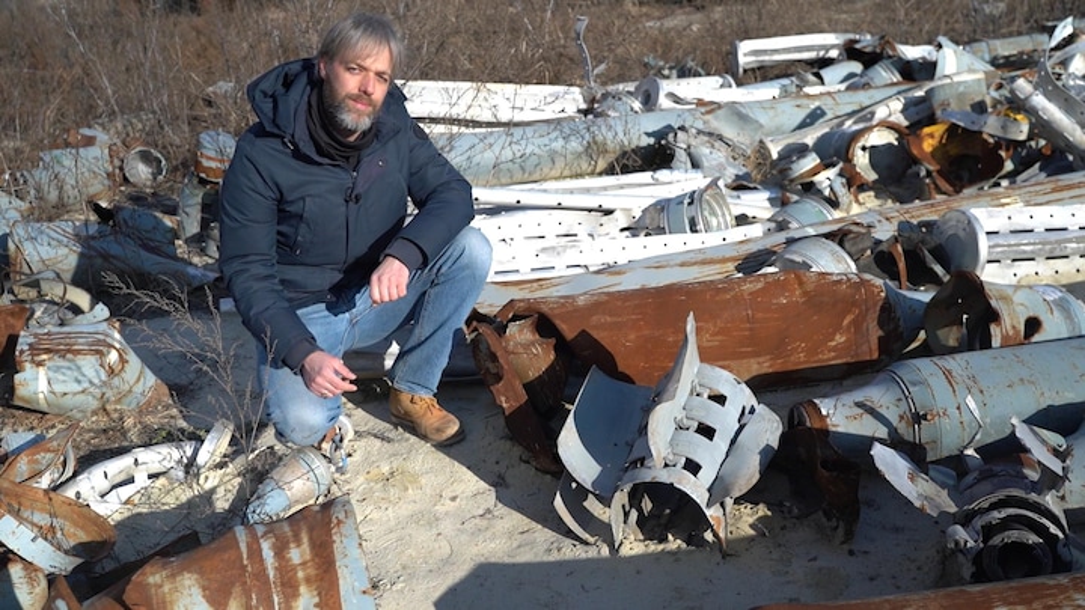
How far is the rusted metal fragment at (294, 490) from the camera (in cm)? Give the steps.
Edge pixels: (315, 449), (246, 523)
Actual size ≈ 32.5 cm
Size in the image = √((315 - 246)² + (523 - 449)²) = 101 px
Focal length ≈ 1080 px
Distance from the camera = focal length · actual size / size in the image = 1080 · 32.5 / 101 = 347.5 cm
